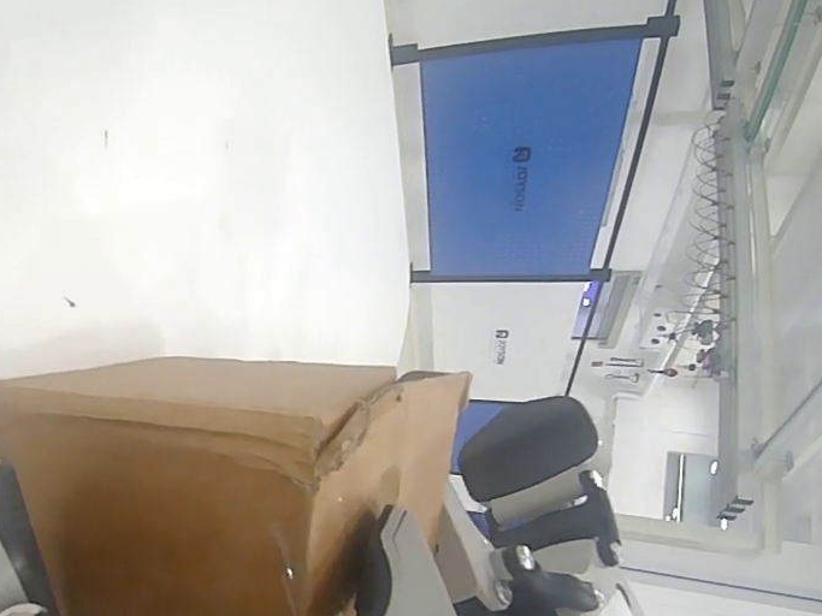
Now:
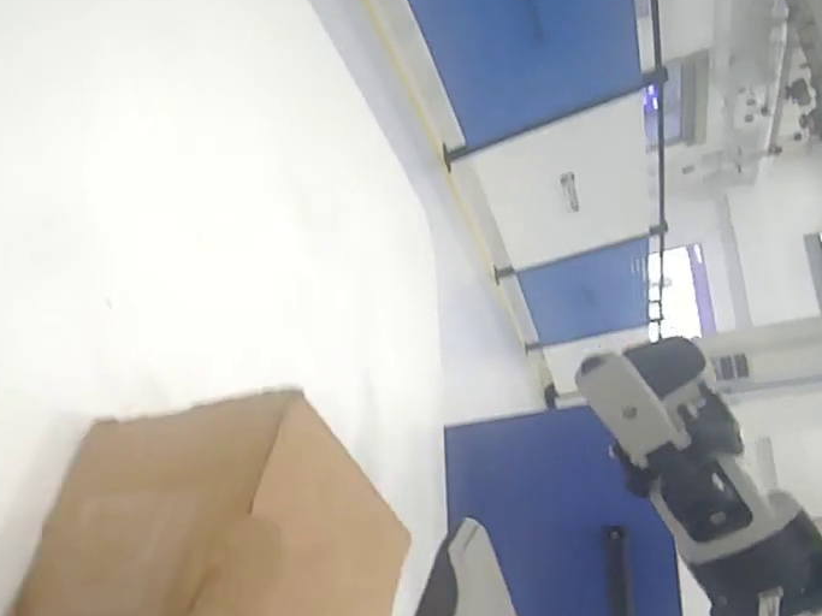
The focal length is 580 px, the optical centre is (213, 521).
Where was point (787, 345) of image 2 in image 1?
[632, 537]
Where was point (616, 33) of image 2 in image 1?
[579, 228]
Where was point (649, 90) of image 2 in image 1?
[590, 286]
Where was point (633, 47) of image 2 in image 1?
[590, 246]
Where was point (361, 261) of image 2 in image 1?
[353, 290]
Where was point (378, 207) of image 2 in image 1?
[379, 252]
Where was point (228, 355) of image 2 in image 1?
[215, 293]
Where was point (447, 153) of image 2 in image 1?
[410, 272]
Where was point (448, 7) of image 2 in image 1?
[454, 146]
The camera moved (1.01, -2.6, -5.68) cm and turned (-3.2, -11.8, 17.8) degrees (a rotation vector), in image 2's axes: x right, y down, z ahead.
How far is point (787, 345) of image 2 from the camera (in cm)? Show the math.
Same point in image 1: (632, 537)
Lens distortion: too large to triangulate
Depth ≈ 500.2 cm
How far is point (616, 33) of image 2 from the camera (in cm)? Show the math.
Same point in image 1: (579, 228)
Lens distortion: too large to triangulate
Depth ≈ 269.0 cm
